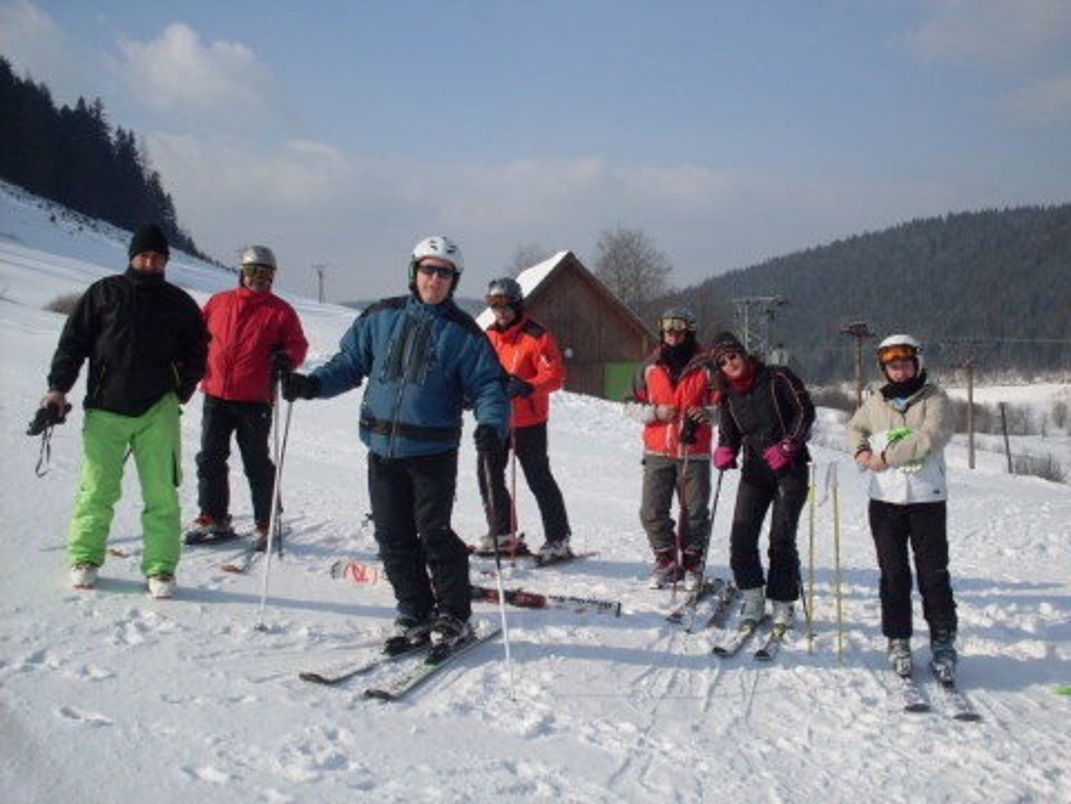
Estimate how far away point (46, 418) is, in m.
5.700
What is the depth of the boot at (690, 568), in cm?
735.0
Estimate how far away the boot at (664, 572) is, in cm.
738.0
